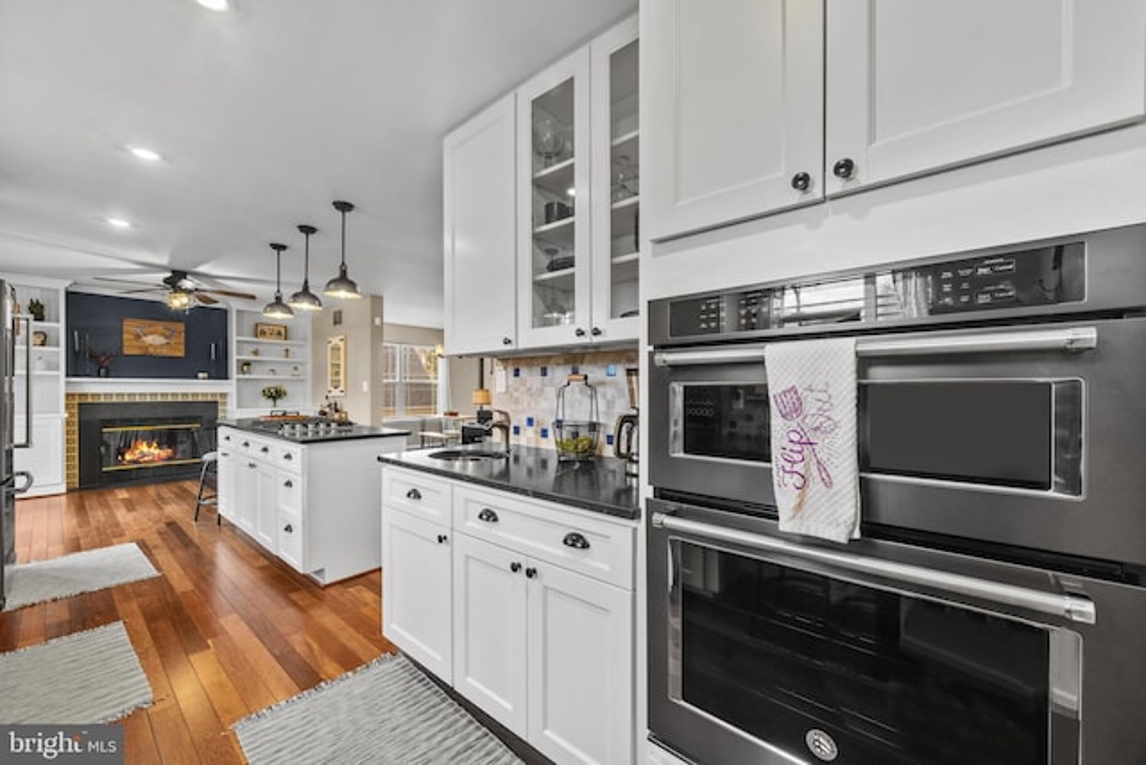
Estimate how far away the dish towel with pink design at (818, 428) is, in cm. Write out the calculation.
Endpoints: (810, 339), (814, 538)
Physical size ≈ 37.6 cm
Size in the image = √((814 − 810)² + (538 − 339)²) = 199 px
Focal length ≈ 490 px
Depth = focal length × physical size / size in the image = 490 × 37.6 / 199 = 92.6 cm
